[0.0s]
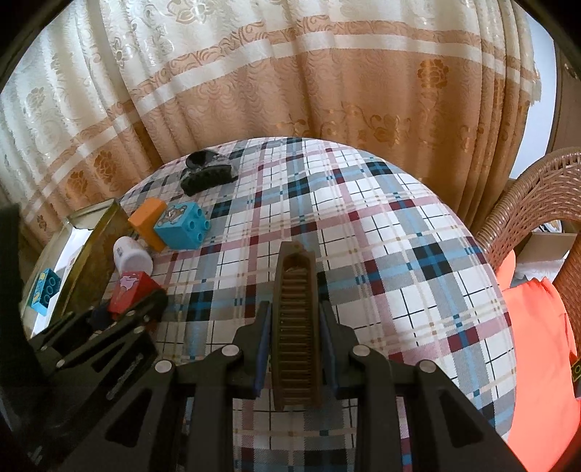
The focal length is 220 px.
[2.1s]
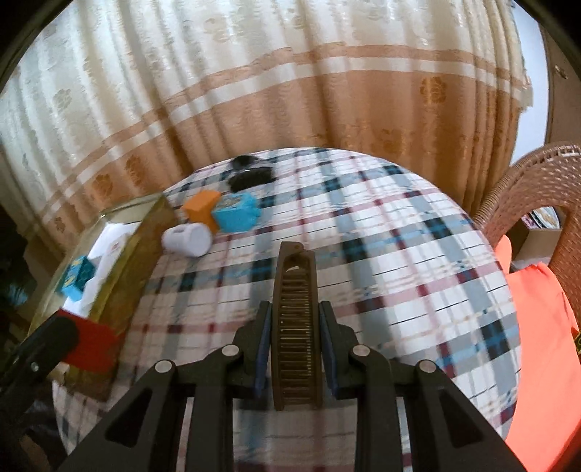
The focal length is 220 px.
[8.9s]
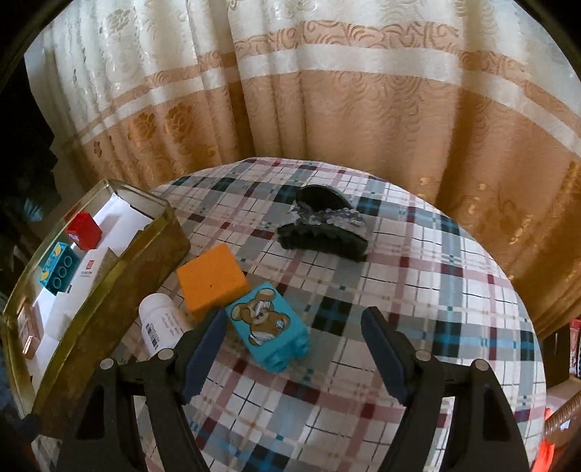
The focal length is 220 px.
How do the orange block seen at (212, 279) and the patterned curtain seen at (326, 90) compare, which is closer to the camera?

That's the orange block.

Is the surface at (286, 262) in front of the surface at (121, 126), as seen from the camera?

Yes

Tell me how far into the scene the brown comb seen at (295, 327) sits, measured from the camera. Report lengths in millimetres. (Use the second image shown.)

Estimated at 106 millimeters.

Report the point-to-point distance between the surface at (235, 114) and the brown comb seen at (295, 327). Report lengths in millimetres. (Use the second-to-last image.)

approx 412 millimeters

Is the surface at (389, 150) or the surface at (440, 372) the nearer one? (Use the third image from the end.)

I'd say the surface at (440, 372).

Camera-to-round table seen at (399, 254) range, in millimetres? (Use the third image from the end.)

The round table seen at (399, 254) sits about 134 millimeters away.

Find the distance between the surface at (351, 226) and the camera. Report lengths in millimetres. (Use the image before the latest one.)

Roughly 204 millimeters.

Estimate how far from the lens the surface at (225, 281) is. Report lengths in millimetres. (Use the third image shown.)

It's about 122 millimeters away.

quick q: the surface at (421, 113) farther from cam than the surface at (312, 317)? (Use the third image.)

Yes

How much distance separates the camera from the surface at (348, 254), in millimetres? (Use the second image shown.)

I'd estimate 183 millimeters.

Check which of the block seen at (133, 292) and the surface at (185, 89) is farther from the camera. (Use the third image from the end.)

Probably the surface at (185, 89).

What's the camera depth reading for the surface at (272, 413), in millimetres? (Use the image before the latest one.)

The surface at (272, 413) sits about 110 millimeters away.

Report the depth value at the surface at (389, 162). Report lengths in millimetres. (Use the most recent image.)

Close to 241 millimeters.

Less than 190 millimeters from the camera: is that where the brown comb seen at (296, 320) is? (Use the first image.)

Yes

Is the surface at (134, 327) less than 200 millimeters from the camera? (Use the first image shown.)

Yes

